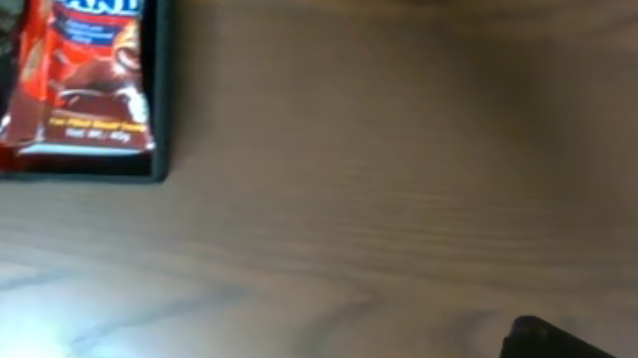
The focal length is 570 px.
**Tell me if the spot at (62,9) is beyond 18 in from the camera. True or false?**
false

**Tell me if the spot at (239,28) is beyond 7 in from the camera. True or false?**
true

**Tell me if the spot at (271,128) is beyond 20 in from the camera. True or false?**
false

**Tell me if the spot at (631,39) is beyond 22 in from the camera. True or false?**
false

